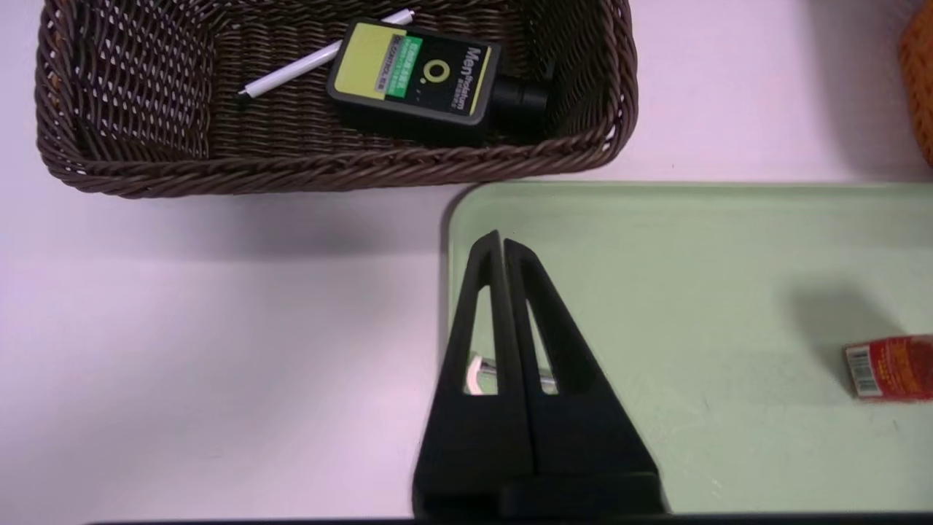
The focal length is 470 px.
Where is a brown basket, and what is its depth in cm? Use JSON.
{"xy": [328, 165], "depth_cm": 21.9}
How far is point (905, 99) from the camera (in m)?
0.334
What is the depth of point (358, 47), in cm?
29.4
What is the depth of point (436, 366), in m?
0.297
